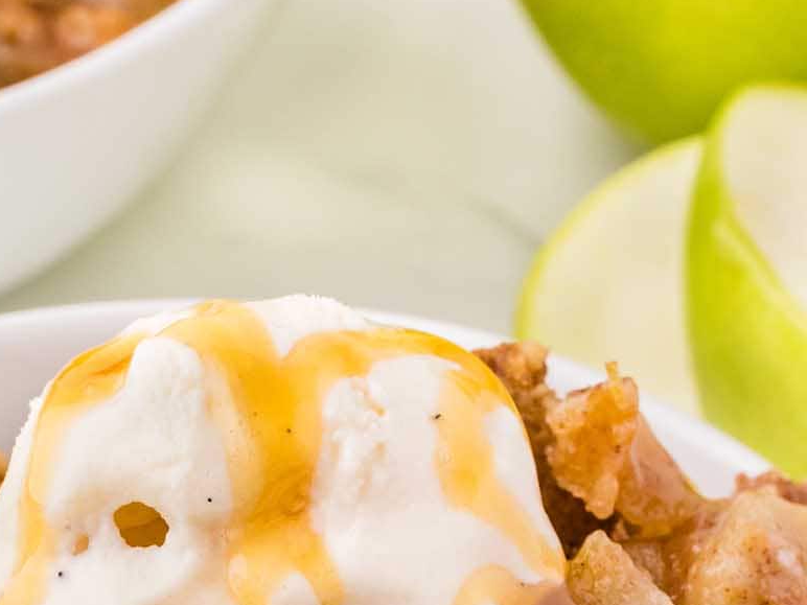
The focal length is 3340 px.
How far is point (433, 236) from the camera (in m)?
0.475
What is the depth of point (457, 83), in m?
0.507
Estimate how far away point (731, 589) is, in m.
0.320
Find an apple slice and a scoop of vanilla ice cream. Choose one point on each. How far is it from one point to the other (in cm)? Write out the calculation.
Apple slice: pixel (621, 276), depth ≈ 44.2 cm
Scoop of vanilla ice cream: pixel (266, 534), depth ≈ 30.9 cm
Difference across the image ≈ 6.0 cm
Depth difference = 44.2 - 30.9 = 13.3 cm
Straight-line distance = √(difference across the image² + depth difference²) = √(6.0² + 13.3²) = 14.6 cm
